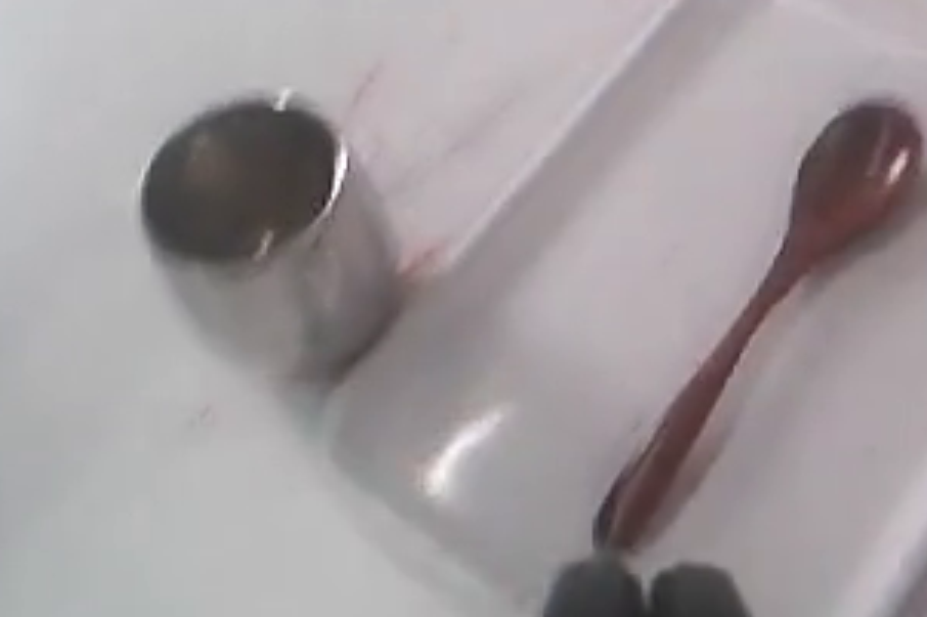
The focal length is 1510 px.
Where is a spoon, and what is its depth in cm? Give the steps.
Pixel: (753, 320)
Endpoints: (605, 495), (909, 110)
Span in pixels = sqrt((909 - 605)^2 + (495 - 110)^2) = 491 px
True span: about 17.3 cm
Distance = focal length * true span / span in pixels = 1510 * 17.3 / 491 = 53.2 cm
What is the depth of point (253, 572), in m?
0.50
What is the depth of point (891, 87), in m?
0.58
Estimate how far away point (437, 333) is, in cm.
54.4
